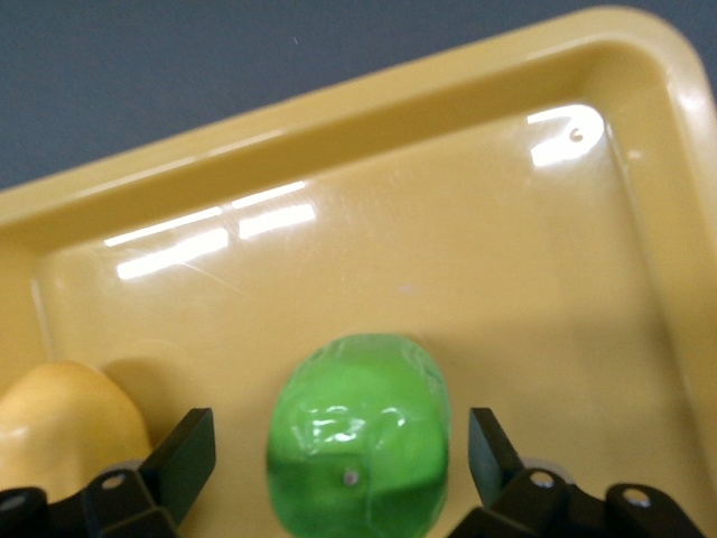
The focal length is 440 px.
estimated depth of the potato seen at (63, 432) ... 0.16 m.
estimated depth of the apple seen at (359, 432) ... 0.13 m.
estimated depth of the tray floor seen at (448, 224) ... 0.19 m.
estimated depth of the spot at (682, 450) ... 0.18 m.
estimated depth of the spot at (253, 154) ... 0.18 m.
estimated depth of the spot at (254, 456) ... 0.20 m.
